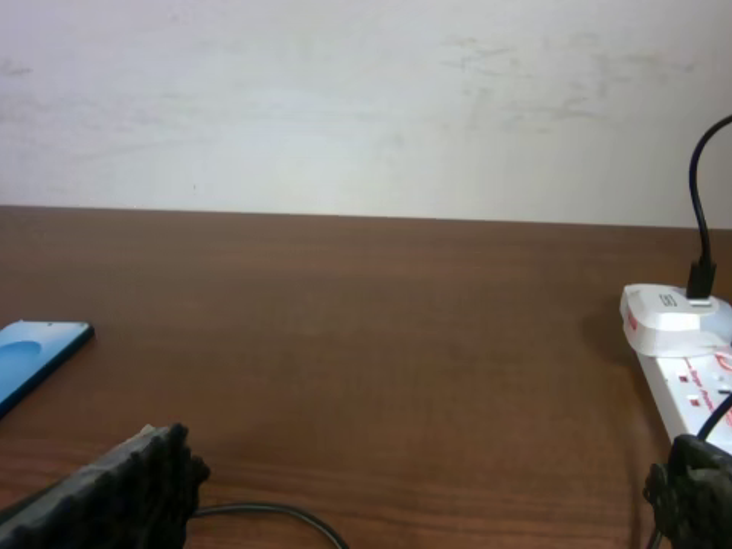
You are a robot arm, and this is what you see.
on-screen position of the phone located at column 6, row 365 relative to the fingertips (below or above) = above
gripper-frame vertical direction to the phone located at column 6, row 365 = down
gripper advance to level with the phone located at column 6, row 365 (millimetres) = 232
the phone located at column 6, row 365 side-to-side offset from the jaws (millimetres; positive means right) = -321
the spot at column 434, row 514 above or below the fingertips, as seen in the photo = below
